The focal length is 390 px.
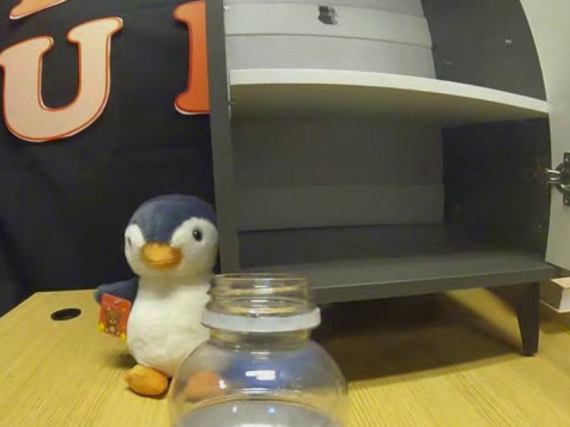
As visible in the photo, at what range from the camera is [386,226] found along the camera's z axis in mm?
588

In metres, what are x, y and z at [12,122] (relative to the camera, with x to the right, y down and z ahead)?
(-0.600, -0.268, 0.689)

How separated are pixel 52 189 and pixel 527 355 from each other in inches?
36.18

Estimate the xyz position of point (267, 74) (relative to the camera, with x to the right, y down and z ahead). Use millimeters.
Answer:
(-12, -131, 297)

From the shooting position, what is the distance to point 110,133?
2.353ft

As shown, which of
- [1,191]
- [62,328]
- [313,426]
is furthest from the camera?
[1,191]

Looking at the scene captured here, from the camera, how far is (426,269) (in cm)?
35.6

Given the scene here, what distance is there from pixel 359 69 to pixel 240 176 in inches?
11.29

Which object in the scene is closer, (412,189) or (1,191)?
(412,189)

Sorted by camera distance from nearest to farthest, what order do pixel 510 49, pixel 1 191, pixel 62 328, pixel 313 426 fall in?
pixel 313 426, pixel 510 49, pixel 62 328, pixel 1 191

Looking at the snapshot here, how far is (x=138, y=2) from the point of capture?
0.70m

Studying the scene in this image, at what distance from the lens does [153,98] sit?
2.358ft

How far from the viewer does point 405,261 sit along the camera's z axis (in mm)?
392

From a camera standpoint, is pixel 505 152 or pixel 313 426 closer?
pixel 313 426

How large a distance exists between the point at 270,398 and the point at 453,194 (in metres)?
0.57

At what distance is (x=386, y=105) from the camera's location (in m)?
0.42

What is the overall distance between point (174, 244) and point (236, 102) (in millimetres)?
176

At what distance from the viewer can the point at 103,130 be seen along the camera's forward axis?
71.5 cm

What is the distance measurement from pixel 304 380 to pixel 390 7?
0.72 metres

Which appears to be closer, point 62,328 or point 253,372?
point 253,372

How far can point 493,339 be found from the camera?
443 mm

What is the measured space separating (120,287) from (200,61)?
555 mm

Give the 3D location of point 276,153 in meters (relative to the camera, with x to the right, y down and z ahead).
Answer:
(-0.012, -0.104, 0.574)
